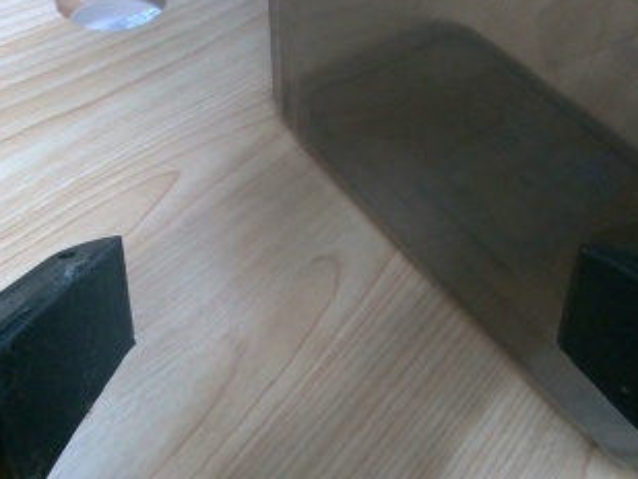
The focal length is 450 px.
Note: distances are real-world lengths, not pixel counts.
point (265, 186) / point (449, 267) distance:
3 inches
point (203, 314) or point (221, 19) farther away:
point (221, 19)
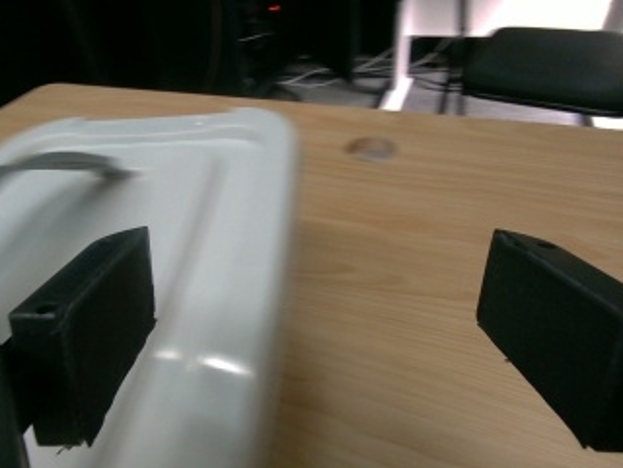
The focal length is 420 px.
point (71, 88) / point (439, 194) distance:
23 inches
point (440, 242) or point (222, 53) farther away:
point (222, 53)
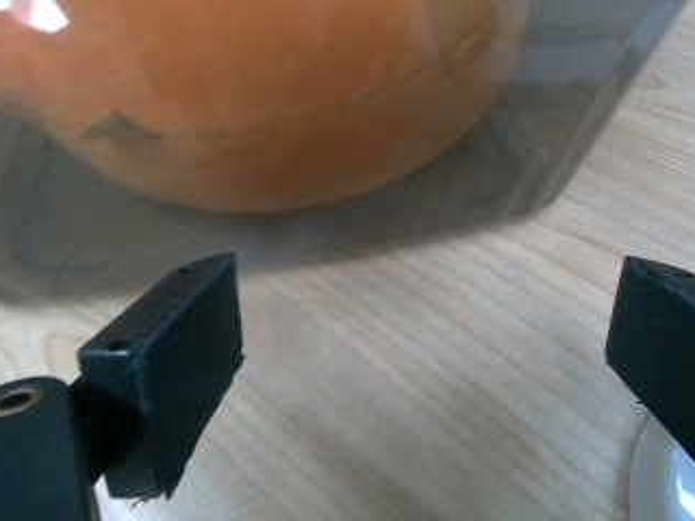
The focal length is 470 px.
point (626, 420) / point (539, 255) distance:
2 inches
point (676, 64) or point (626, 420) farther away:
point (676, 64)
